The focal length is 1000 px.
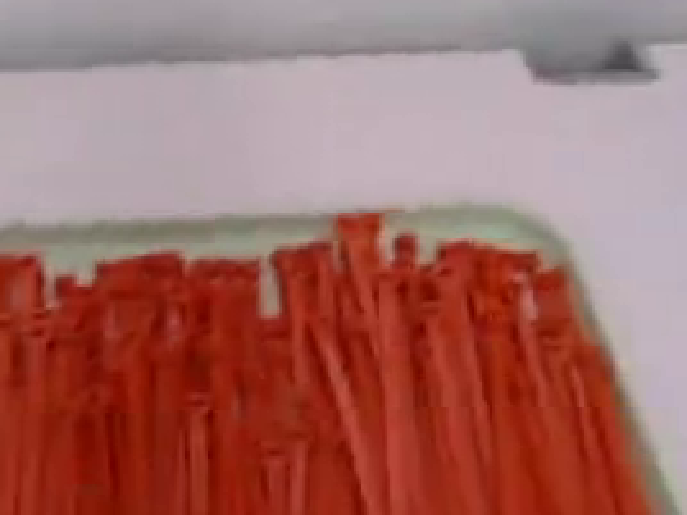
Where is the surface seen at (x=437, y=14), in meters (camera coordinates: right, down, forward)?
(0.048, -0.128, 0.542)

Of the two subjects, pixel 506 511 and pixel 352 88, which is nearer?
pixel 506 511

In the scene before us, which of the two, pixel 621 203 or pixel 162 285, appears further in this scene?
pixel 621 203

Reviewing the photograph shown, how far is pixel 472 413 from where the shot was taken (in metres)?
0.365

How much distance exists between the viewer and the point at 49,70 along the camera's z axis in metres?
0.515

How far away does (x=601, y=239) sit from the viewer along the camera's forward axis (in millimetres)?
451

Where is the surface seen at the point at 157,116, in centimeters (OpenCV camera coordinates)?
(-9.0, -6.7, 47.7)

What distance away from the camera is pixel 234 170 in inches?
17.99

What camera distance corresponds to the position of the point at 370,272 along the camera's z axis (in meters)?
0.401

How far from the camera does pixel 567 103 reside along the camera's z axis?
517mm

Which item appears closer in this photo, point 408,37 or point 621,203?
point 621,203

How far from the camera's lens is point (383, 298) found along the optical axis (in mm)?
390

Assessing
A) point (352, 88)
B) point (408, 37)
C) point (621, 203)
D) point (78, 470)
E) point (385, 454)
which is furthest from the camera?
point (408, 37)

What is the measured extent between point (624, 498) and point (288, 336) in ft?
0.435

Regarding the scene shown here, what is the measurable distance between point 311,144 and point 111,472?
202 millimetres

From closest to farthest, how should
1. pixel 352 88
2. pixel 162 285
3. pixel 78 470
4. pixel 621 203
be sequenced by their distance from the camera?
pixel 78 470
pixel 162 285
pixel 621 203
pixel 352 88

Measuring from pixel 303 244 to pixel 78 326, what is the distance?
103 millimetres

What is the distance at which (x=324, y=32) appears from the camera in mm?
535

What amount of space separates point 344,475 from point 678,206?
0.722ft

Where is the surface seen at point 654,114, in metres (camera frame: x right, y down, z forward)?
(0.153, -0.071, 0.518)

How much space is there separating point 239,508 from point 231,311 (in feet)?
0.289

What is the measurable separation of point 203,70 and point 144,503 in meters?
0.254

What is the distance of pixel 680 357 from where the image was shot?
409mm
